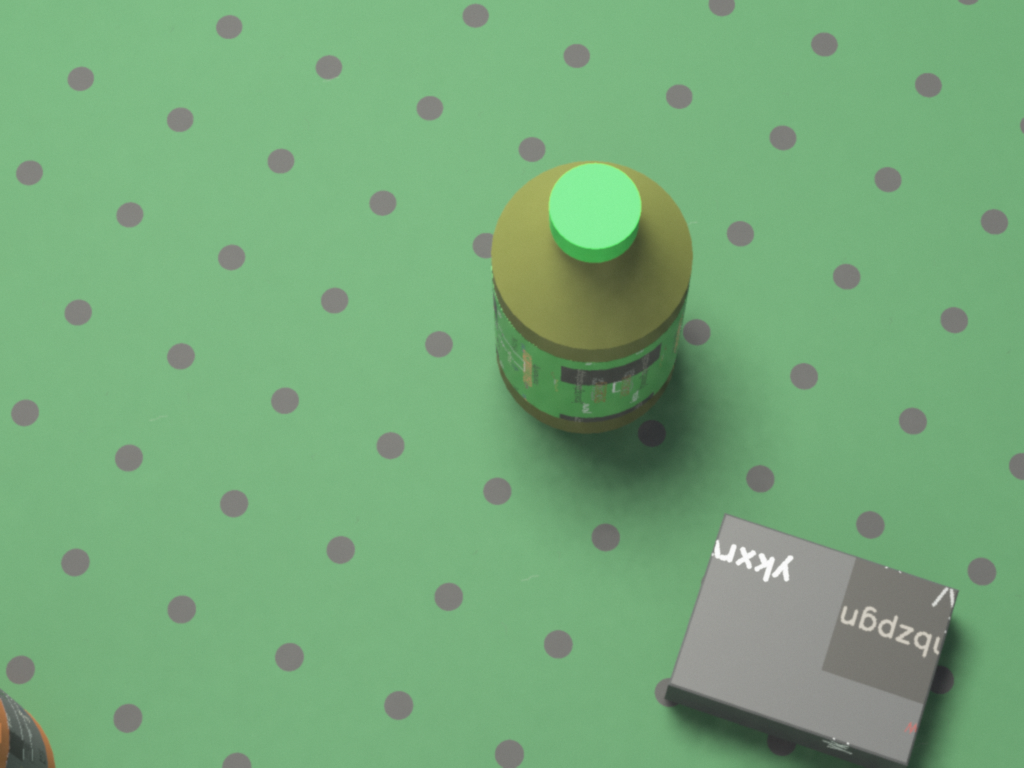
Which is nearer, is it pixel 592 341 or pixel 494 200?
pixel 592 341

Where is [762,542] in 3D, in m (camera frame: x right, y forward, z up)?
(0.091, 0.856, -0.058)

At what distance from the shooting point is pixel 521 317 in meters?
0.807

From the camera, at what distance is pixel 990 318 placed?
913 millimetres

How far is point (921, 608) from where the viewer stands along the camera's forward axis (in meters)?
0.848

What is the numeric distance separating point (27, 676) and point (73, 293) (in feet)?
0.496

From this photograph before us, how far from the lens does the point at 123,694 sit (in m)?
0.871

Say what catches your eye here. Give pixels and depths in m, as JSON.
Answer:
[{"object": "box", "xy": [812, 645], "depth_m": 0.844}]

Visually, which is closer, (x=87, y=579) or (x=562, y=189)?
(x=562, y=189)

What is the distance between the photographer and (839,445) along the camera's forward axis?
89.8 cm

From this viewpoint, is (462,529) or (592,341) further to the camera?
(462,529)

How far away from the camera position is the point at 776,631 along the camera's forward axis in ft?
2.775

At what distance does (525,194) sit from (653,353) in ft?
0.240

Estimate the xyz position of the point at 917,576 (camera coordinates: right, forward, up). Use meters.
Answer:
(0.147, 0.852, -0.070)

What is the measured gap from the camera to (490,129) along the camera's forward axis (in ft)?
3.081

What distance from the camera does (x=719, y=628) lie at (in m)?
0.846

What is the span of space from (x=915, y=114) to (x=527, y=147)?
15.5 cm
